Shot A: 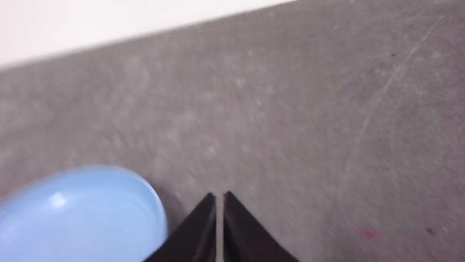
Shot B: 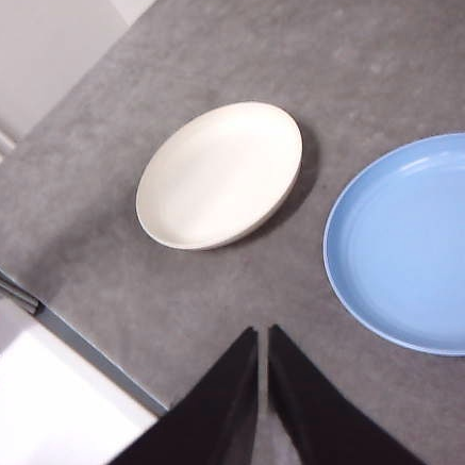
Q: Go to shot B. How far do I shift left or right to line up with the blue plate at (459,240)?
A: right by 6.2 inches
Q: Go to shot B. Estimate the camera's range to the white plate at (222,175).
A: around 21.4 inches
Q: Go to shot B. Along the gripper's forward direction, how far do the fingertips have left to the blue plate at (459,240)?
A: around 9.9 inches
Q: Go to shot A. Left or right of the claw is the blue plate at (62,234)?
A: left
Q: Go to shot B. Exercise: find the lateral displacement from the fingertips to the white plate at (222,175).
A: left by 1.7 inches
